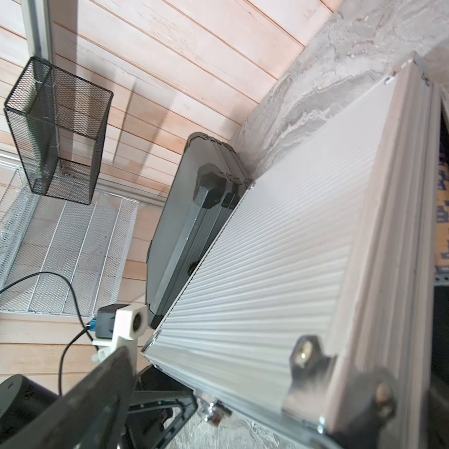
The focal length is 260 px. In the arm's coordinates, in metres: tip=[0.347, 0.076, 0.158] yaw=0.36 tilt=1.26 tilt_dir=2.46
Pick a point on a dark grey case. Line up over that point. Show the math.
Dark grey case: at (210, 182)
Where the gripper would land: (445, 365)
Gap right in the image ~ -0.213 m
Gap up in the image ~ 0.217 m
Image right, in the arm's axes = (cos(yaw), sin(yaw)) = (cos(0.36), sin(0.36)) = (0.936, 0.352)
Image up, in the arm's axes = (-sin(yaw), cos(yaw)) = (-0.352, 0.936)
Move = gap right * image right + gap up * image up = -0.213 * (0.936, 0.352) + 0.217 * (-0.352, 0.936) = (-0.276, 0.128) m
Goal = tip + move = (0.347, 0.076) + (-0.276, 0.128) = (0.071, 0.204) m
Length of the move = sqrt((-0.276)**2 + 0.128**2) = 0.304 m
Lined up before the move (within 0.02 m)? 0.304 >= 0.02, so no
